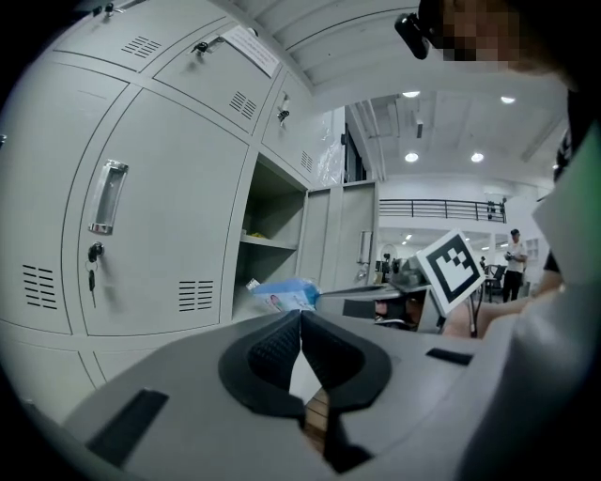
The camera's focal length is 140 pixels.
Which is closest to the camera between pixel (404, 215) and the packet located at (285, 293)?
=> the packet located at (285, 293)
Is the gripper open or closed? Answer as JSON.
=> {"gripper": "closed"}
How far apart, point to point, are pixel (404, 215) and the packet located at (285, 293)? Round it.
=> 265 inches
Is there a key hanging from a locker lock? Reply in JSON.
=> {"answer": "yes"}
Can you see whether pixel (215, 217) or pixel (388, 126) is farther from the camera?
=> pixel (388, 126)
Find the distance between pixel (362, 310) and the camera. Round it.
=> 5 inches
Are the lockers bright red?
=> No, the lockers are a pale grey.
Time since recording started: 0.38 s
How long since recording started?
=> It has been 0.38 s since recording started.
